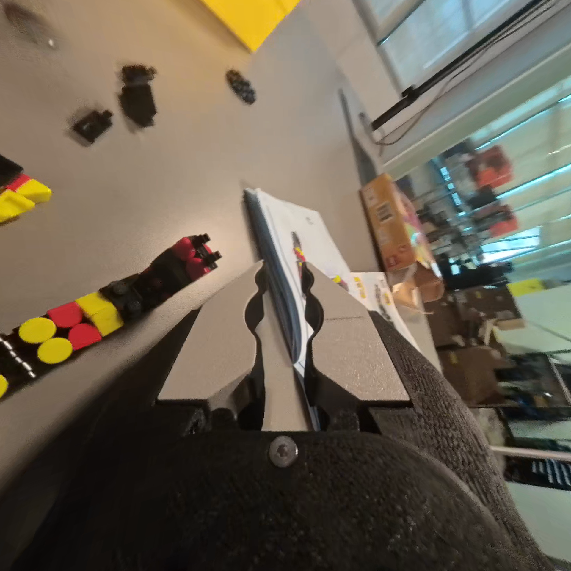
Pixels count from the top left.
<question>Which has the lower depth value, the surface at (131, 10) or the surface at (227, 348)?</question>
<answer>the surface at (227, 348)</answer>
<question>How far does the surface at (359, 191) lie from the point of view of this shot in inches?</question>
<answer>16 in</answer>
<question>Determine whether the surface at (536, 346) or the surface at (245, 553) is closer to the camera.</question>
<answer>the surface at (245, 553)</answer>
<question>what depth is the surface at (473, 337) at
I need it in inches.</question>
<answer>88 in</answer>
